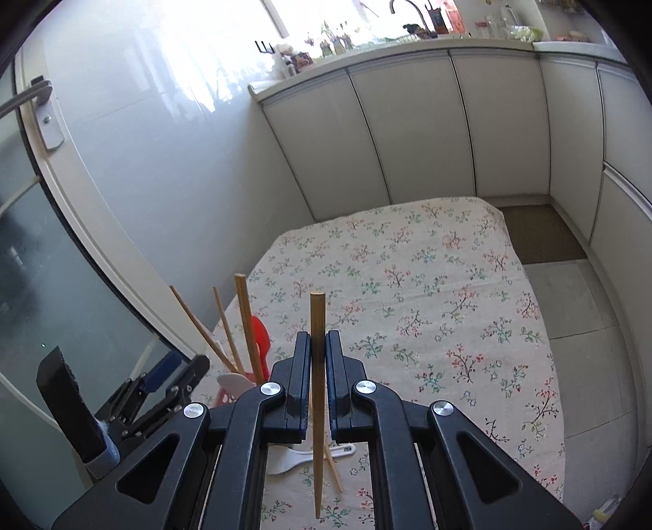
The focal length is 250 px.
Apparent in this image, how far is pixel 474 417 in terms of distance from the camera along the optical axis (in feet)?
0.75

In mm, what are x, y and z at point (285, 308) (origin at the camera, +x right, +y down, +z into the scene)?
(-67, 67, 510)

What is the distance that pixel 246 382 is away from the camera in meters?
0.26

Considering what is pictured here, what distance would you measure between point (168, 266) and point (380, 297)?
1.650 feet

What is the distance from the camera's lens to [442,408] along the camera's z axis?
63 millimetres

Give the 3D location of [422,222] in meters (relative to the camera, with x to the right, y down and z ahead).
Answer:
(0.241, -0.122, 0.536)

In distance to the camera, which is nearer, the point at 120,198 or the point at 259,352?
the point at 259,352

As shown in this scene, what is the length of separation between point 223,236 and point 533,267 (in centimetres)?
107.7

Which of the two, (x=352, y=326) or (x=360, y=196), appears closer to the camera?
(x=352, y=326)

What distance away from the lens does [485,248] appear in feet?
1.34

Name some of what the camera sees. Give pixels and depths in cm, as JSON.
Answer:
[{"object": "single chopstick", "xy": [318, 326], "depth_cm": 11.5}, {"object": "loose chopstick", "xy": [333, 470], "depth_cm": 24.4}, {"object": "floral tablecloth", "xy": [428, 306], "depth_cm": 38.3}]

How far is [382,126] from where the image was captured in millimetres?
842

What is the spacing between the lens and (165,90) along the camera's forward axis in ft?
1.58

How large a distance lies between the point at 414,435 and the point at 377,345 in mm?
317

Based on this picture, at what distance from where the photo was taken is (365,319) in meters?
0.42

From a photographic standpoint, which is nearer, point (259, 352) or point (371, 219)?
point (259, 352)

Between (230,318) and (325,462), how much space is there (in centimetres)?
36.9

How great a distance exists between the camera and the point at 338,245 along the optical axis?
1.965 feet
